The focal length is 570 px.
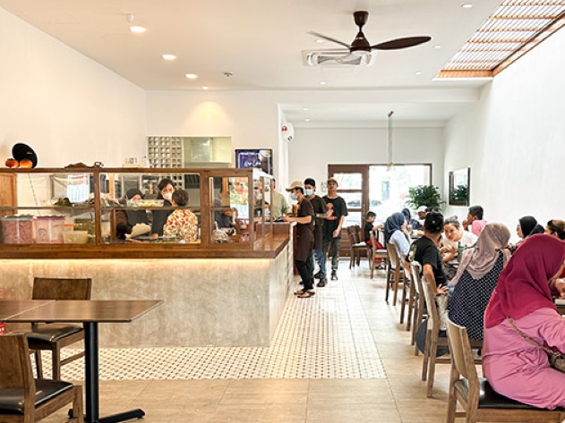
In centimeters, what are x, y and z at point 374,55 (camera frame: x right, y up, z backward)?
(120, 201, -745)

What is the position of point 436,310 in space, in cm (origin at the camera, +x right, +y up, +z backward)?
(113, -73, -408)

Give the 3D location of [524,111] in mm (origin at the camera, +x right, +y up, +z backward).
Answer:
(3366, 1394, -7801)

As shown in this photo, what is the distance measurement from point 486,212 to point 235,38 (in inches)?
209

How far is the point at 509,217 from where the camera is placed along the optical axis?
850 centimetres

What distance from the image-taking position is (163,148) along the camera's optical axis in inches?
399

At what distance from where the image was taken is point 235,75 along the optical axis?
29.0ft

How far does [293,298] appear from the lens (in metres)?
8.22

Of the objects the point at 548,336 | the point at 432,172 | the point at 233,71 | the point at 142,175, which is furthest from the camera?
the point at 432,172

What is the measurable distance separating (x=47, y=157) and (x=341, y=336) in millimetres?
3788

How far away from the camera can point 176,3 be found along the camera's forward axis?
5.66 meters

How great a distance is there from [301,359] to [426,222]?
1.67 meters

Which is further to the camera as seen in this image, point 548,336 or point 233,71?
point 233,71

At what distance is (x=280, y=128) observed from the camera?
34.8 ft

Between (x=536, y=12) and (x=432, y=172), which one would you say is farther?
(x=432, y=172)

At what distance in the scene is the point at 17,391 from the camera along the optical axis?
296 cm

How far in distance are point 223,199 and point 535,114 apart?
14.8 ft

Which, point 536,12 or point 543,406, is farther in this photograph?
point 536,12

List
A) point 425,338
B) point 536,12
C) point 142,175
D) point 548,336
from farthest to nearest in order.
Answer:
point 536,12
point 142,175
point 425,338
point 548,336

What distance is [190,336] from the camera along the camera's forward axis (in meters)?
5.57

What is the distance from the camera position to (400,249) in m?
7.03

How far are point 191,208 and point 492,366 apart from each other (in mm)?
3339

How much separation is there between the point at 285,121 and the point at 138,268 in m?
7.17
